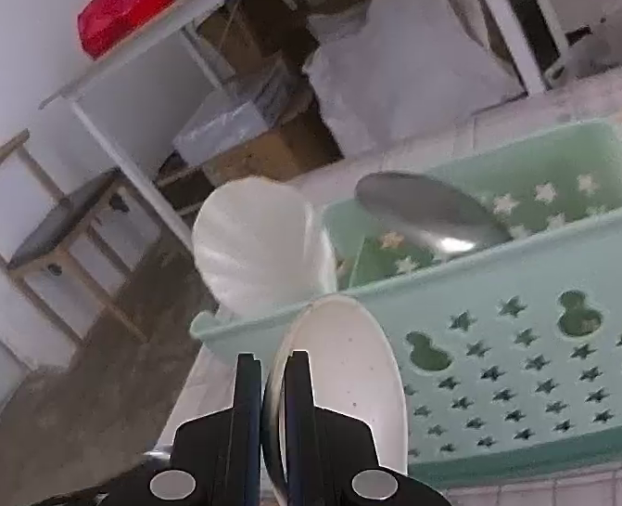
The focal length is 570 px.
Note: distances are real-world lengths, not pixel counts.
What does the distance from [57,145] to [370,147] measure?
120.4cm

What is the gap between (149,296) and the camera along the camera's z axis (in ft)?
6.037

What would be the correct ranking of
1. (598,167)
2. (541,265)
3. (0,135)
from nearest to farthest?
(541,265), (598,167), (0,135)

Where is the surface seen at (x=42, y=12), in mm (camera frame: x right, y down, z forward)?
(-1064, -961, 1952)

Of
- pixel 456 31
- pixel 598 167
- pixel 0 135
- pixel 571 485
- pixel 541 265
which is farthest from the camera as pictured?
pixel 0 135

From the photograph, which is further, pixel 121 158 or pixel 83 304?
pixel 83 304

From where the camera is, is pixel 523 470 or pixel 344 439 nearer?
pixel 344 439

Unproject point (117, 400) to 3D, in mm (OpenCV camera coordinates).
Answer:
(-526, 408, 1465)

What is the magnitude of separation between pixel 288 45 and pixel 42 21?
3.315ft

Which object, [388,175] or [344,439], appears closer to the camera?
[344,439]

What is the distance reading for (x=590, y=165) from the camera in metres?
0.199

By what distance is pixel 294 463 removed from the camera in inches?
3.32

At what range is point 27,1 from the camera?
190.5 cm

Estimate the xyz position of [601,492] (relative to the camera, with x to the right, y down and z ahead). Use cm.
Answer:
(13.2, 10.7, 21.7)

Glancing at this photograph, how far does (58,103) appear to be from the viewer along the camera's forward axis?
6.470 feet

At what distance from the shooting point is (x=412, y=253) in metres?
0.258

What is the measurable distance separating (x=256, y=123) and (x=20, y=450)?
121.9 centimetres

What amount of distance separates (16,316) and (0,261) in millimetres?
297

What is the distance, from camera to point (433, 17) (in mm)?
1383

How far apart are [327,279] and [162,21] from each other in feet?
3.344

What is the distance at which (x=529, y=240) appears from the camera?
0.533 feet

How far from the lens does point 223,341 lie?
23.0 centimetres

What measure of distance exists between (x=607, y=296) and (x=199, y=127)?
140.4 cm
